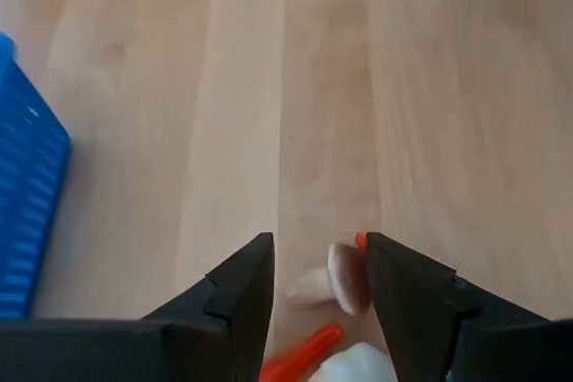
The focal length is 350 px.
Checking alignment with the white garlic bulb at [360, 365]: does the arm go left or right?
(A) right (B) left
(A) right
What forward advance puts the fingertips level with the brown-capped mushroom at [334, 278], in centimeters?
1.4 centimeters
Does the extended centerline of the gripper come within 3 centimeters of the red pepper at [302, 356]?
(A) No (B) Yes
(A) No
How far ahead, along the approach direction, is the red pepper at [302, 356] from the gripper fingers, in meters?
0.007 meters
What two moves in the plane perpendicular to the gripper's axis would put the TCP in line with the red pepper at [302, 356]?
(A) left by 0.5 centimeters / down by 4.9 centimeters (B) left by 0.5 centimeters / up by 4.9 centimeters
(A) left by 0.5 centimeters / down by 4.9 centimeters
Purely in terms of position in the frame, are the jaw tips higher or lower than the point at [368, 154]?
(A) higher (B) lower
(B) lower
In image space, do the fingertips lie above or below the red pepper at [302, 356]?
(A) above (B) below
(A) above
